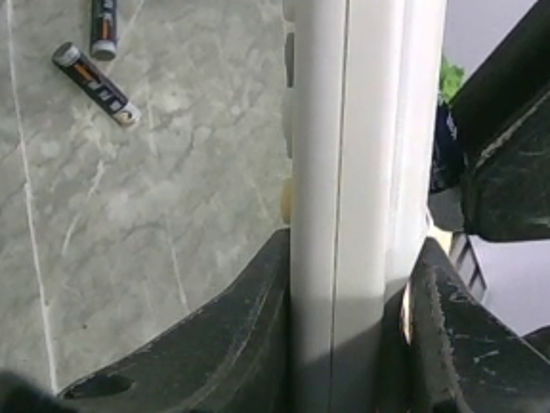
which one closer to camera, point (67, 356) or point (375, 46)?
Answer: Point (375, 46)
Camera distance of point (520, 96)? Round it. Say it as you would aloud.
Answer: Twelve centimetres
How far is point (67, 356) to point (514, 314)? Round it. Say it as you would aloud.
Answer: Fifty-eight centimetres
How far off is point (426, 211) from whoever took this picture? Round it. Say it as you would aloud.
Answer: Twelve centimetres
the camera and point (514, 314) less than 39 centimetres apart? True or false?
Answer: False
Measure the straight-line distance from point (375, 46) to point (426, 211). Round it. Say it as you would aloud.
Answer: Four centimetres
